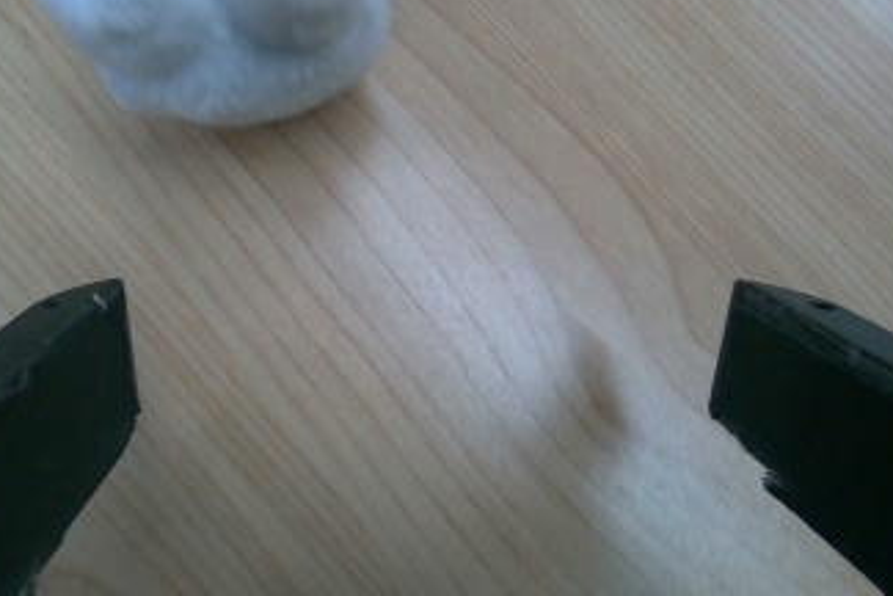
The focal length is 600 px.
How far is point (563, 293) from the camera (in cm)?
12.1
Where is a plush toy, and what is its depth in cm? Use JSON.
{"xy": [230, 23], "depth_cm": 9.7}
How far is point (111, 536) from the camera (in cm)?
10.7
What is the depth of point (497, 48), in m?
0.136
